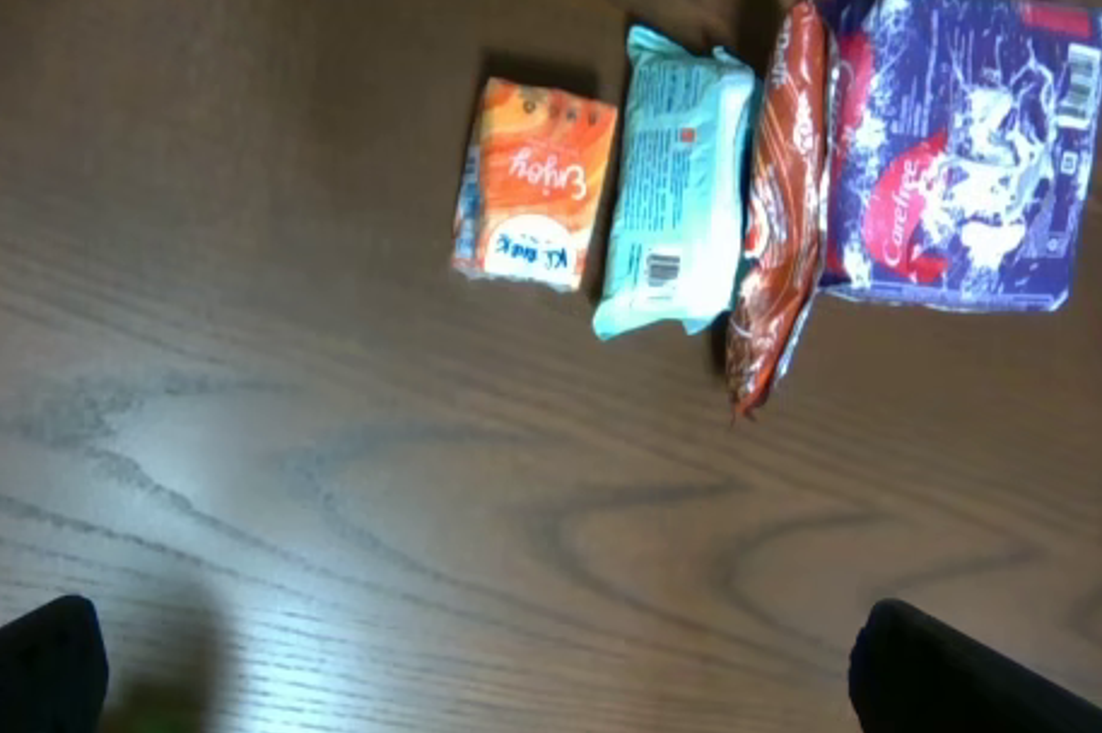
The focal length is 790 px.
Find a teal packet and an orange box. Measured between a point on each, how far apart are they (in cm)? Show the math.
Teal packet: at (676, 230), depth ~ 31.1 cm
Orange box: at (536, 157), depth ~ 29.8 cm
Offset across the image ~ 6.2 cm
Depth offset = 31.1 - 29.8 = 1.3 cm
Straight-line distance = sqrt(offset across the image**2 + depth offset**2) = sqrt(6.2**2 + 1.3**2) = 6.3 cm
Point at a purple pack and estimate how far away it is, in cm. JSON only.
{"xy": [970, 71], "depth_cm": 30.6}
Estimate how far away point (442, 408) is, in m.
0.341
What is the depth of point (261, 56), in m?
0.303
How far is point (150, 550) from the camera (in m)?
0.324
